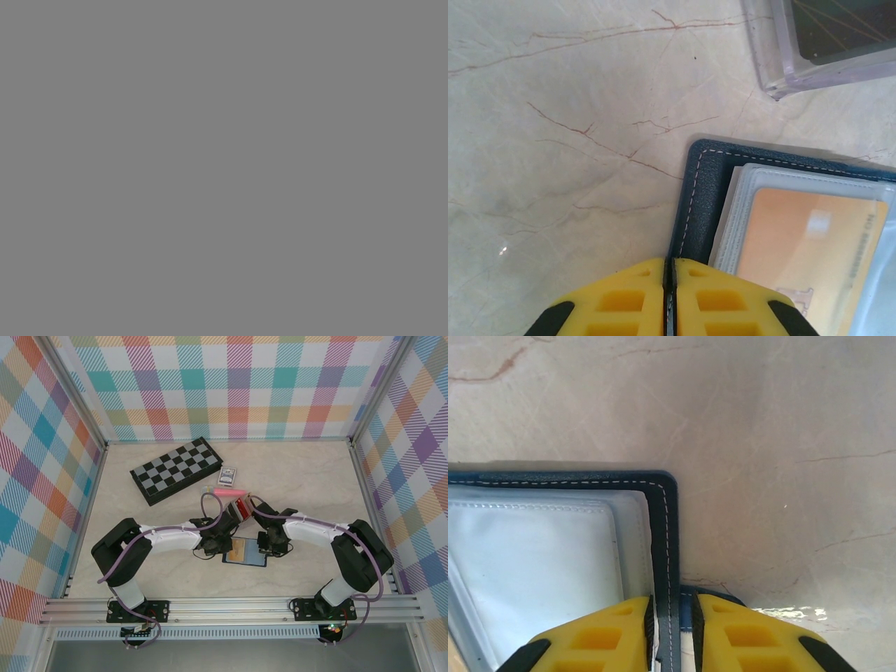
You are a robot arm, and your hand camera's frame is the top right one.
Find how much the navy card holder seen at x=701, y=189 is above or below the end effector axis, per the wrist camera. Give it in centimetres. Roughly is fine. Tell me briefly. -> I'd say 3 cm up.
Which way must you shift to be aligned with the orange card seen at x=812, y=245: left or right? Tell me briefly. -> Right!
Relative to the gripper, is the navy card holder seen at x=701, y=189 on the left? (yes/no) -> No.
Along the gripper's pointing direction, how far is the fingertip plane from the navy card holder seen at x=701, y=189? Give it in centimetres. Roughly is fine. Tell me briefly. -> About 1 cm, forward only.
